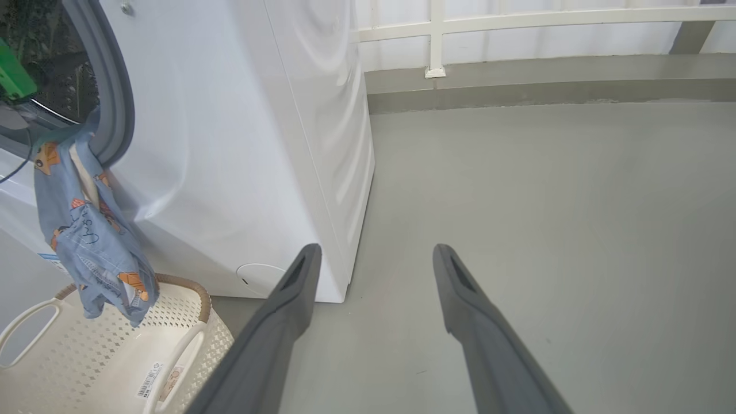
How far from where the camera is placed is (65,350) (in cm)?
39.1

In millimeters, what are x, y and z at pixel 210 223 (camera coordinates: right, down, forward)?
(-188, 21, 339)

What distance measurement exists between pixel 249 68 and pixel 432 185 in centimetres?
52.0

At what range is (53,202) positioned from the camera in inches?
12.45

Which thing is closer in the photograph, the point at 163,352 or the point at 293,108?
the point at 293,108

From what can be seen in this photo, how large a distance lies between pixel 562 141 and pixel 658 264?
0.394 meters

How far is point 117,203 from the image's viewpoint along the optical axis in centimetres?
34.9

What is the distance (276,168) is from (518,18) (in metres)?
0.922

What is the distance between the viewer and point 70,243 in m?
0.300

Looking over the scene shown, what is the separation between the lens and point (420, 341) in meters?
0.400

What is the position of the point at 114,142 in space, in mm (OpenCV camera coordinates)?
(-268, -68, 291)

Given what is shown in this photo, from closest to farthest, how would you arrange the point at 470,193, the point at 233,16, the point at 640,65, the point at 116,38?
the point at 233,16 < the point at 116,38 < the point at 470,193 < the point at 640,65

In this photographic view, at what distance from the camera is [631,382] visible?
1.062ft

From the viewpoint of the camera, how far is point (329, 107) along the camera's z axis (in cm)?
35.5

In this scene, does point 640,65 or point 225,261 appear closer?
point 225,261

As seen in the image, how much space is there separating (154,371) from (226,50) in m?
0.486

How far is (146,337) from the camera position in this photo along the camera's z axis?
470 mm

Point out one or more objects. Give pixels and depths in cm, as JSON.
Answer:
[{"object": "floor", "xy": [546, 190], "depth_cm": 59.3}, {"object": "washing machine", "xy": [230, 144], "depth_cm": 25.2}, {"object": "basket", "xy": [198, 290], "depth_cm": 36.0}]
